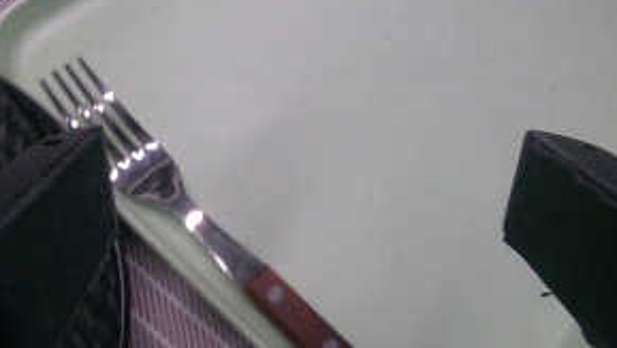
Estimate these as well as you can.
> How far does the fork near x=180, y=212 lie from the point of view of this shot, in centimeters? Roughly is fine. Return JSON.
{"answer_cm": 17}
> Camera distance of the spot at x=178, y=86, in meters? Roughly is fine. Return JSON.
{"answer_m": 0.20}
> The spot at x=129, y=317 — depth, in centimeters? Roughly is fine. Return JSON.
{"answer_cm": 14}
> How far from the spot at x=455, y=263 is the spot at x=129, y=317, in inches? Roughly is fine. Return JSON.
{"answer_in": 5}
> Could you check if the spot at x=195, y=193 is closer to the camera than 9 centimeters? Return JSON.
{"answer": false}
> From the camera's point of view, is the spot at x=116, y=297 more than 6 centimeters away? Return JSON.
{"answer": true}
